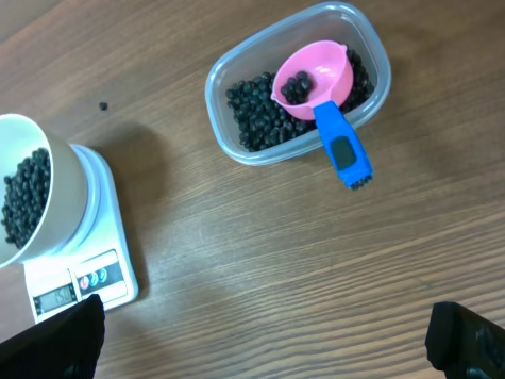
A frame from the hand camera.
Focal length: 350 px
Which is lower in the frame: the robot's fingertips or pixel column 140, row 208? the robot's fingertips
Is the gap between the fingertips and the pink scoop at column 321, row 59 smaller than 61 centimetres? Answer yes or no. yes
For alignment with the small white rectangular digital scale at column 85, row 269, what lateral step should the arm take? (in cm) left 22.2
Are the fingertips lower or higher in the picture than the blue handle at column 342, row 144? lower
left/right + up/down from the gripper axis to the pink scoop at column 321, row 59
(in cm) right 4.6 and up 4.9
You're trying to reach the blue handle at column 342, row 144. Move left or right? right
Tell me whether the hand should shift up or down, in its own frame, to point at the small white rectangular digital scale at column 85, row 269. down
